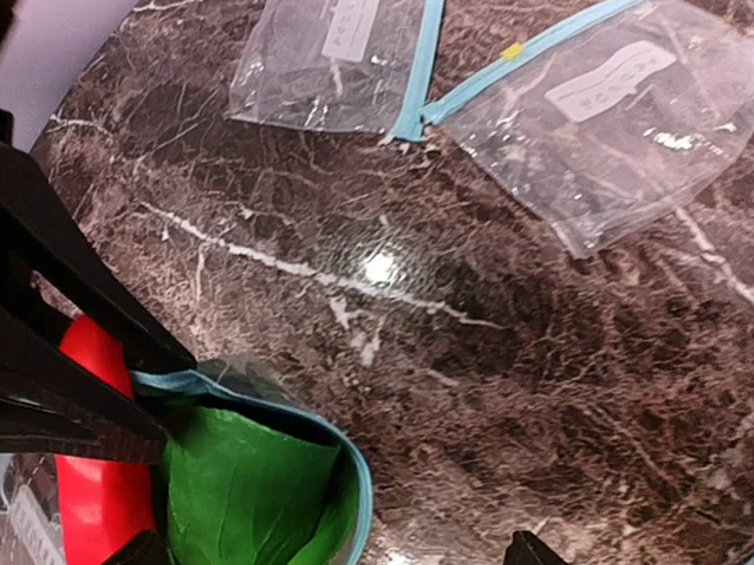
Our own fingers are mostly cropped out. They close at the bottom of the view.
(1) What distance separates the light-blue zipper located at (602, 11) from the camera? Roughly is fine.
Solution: ~229mm
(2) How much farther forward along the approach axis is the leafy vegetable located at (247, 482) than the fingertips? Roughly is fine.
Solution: ~23mm
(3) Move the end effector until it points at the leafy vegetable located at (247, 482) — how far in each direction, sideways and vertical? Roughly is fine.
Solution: 23mm left, then 1mm up
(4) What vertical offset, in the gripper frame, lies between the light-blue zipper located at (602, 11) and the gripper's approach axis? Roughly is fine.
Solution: 170mm up
